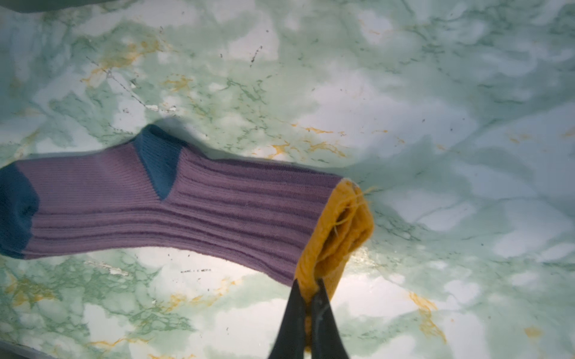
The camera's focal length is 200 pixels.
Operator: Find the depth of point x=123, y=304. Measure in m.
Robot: ~0.179 m
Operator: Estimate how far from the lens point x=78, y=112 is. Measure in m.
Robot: ~0.164 m
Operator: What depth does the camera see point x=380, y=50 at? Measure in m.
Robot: ~0.128 m
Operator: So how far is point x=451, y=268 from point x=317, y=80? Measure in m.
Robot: ~0.150 m
